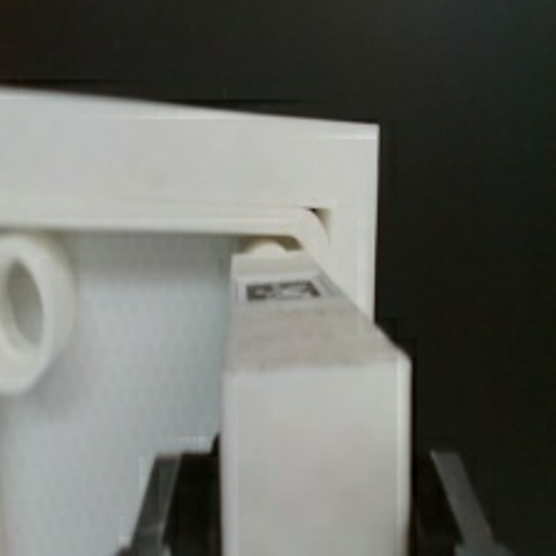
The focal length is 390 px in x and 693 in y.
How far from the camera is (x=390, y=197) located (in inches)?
7.88

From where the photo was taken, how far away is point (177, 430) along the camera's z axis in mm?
191

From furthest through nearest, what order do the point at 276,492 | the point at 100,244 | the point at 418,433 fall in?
the point at 418,433 > the point at 100,244 > the point at 276,492

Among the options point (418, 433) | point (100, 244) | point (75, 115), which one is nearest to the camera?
point (75, 115)

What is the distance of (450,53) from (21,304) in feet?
0.699

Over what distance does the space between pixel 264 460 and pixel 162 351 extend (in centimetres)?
13.1

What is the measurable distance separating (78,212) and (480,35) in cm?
19.4

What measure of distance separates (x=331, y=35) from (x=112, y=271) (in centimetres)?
12.0

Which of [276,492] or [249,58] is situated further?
[249,58]

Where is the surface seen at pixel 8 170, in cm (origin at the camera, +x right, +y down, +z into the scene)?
(-10.5, -2.2, 15.0)

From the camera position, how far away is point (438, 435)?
0.213 m

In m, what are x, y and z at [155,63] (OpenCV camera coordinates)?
(-0.058, -0.054, 0.180)

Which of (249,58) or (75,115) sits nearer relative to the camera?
(75,115)

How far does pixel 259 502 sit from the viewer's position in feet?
0.218

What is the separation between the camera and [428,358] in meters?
0.209

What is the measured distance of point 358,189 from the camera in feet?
0.562

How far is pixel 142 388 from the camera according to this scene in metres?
0.187

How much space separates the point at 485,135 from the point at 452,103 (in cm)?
2.1

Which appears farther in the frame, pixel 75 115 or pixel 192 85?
pixel 192 85

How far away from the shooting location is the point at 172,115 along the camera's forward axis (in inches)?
6.21

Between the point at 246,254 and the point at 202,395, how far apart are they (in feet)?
0.158

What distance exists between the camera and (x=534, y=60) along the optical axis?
0.205 metres

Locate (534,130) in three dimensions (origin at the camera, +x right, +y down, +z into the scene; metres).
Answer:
(0.134, -0.043, 0.208)
